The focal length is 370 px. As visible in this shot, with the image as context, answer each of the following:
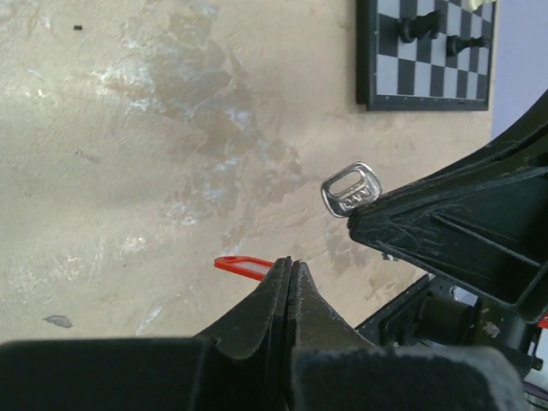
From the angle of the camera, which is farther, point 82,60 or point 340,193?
point 82,60

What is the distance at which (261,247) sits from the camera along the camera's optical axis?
30.1cm

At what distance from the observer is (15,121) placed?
7.43 inches

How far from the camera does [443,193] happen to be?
146mm

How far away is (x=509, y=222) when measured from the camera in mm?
147

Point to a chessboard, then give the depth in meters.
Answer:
[426, 95], 0.404 meters

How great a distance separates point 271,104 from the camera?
11.29 inches

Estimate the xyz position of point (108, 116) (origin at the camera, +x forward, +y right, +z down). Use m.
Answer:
(0.214, -0.091, -0.049)

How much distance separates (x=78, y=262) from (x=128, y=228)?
32 millimetres

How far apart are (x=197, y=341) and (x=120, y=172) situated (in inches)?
8.15

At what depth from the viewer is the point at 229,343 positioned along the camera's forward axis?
72 mm

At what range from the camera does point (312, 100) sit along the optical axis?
315 mm

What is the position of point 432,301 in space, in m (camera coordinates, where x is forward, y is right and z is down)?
(0.479, 0.217, 0.131)

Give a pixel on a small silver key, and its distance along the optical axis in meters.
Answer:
(351, 191), 0.157 meters

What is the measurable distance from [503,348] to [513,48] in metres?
0.491

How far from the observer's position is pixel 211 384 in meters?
0.039

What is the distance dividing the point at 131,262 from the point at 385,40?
29.1 cm

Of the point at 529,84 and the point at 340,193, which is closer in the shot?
the point at 340,193

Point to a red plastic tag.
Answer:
(241,266)
